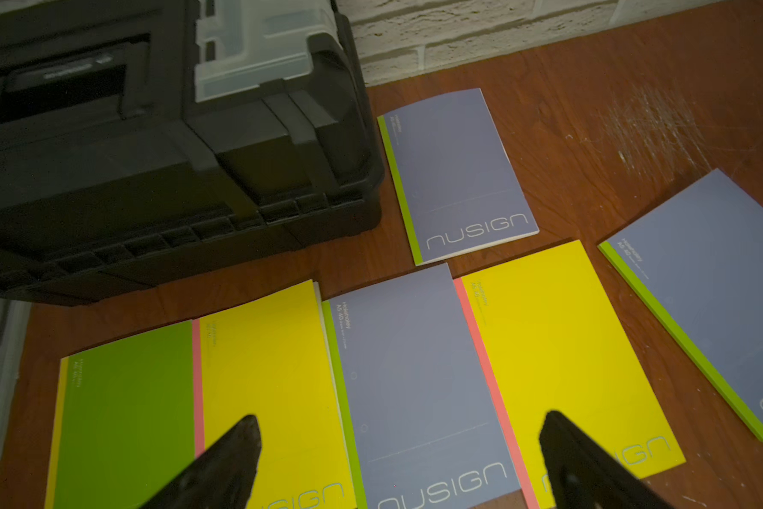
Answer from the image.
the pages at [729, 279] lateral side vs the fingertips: right
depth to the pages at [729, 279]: 30.3 cm
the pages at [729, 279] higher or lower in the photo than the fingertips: higher
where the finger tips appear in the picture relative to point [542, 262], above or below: below
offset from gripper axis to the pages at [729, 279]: right by 34.2 cm / down by 6.9 cm
